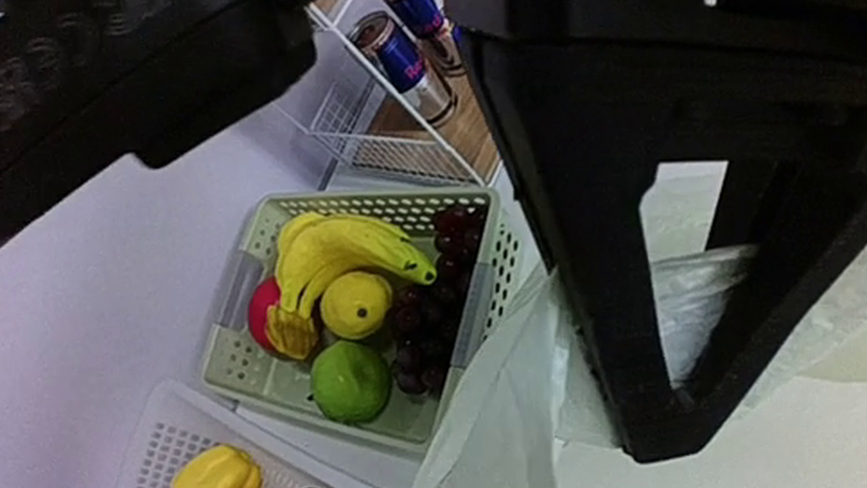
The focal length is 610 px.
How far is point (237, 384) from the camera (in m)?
0.576
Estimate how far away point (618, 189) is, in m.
0.065
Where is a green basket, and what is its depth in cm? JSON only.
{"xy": [266, 383], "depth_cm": 60.4}
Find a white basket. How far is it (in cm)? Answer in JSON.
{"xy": [182, 422], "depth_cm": 55.1}
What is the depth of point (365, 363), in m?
0.508
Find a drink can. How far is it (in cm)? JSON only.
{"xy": [377, 36], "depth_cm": 53.3}
